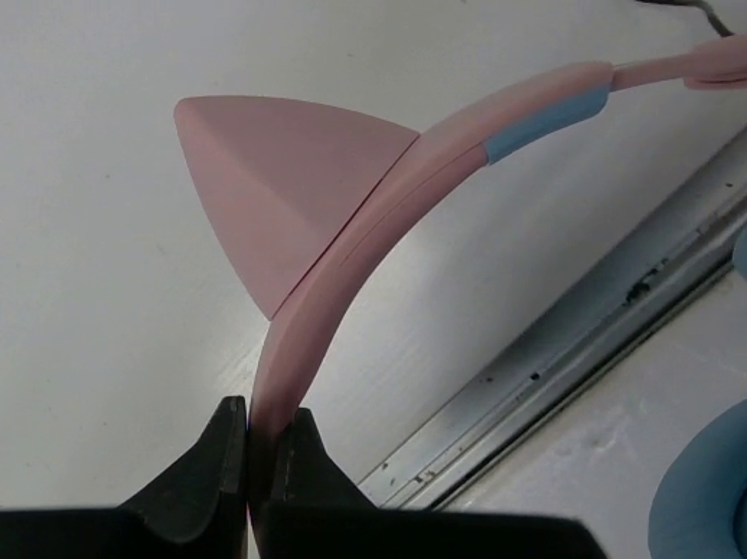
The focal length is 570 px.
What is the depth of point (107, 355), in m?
0.376
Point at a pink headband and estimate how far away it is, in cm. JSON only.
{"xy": [408, 173], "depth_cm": 10.8}
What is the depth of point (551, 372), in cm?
29.8
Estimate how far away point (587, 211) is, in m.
0.276
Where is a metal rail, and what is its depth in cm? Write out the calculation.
Position in the image: (581, 347)
Edges: (553, 304), (607, 362)
Span in the image = √((607 - 553)² + (362 - 304)²) = 79 px
Real span ≈ 4.1 cm
Depth = focal length · real span / span in the image = 570 · 4.1 / 79 = 29.6 cm
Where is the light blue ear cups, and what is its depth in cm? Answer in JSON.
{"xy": [711, 504], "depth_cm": 16.3}
